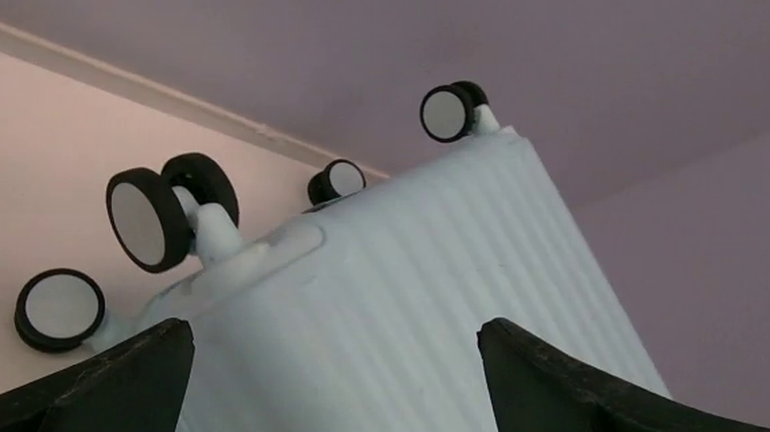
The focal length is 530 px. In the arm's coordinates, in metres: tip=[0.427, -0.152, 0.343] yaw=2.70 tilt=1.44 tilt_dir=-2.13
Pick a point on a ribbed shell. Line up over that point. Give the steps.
Ribbed shell: pixel (366, 380)
Spot straight below the gripper: (197, 388)
Gap right in the image ≈ 0.086 m
Gap up in the image ≈ 0.020 m
Image right, in the arm's axes = (cos(yaw), sin(yaw)) = (cos(2.70), sin(2.70)) = (-0.904, 0.427)
Image up, in the arm's axes = (-sin(yaw), cos(yaw)) = (-0.427, -0.904)
Move = gap right · image right + gap up · image up = 0.086 · (-0.904, 0.427) + 0.020 · (-0.427, -0.904) = (-0.086, 0.019) m
Target = tip + move = (0.427, -0.152) + (-0.086, 0.019) = (0.341, -0.133) m
Length of the move = √((-0.086)² + 0.019²) = 0.088 m
Already lined up (within 0.02 m)? 0.088 ≥ 0.02, so no
